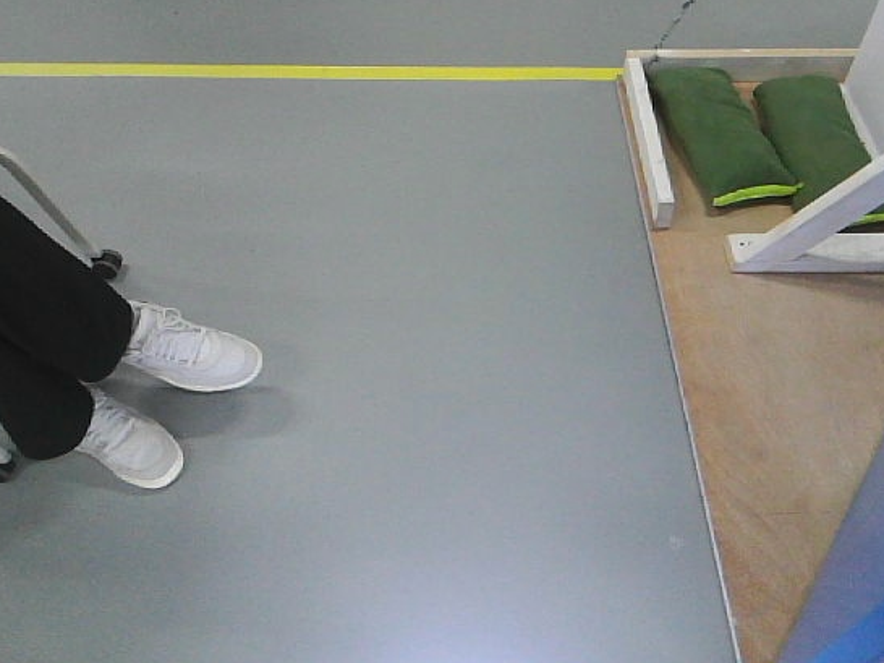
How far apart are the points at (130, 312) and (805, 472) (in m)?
1.162
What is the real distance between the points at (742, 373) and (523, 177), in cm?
67.6
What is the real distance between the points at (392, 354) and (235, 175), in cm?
65.3
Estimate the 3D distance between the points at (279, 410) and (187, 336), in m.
0.235
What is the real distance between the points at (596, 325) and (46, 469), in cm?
103.4
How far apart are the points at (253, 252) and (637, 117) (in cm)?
93.4
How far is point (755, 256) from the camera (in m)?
1.617
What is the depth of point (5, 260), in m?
1.030
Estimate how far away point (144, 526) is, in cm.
134.1
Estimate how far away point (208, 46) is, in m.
2.167
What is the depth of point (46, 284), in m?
1.122
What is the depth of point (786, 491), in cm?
134.3
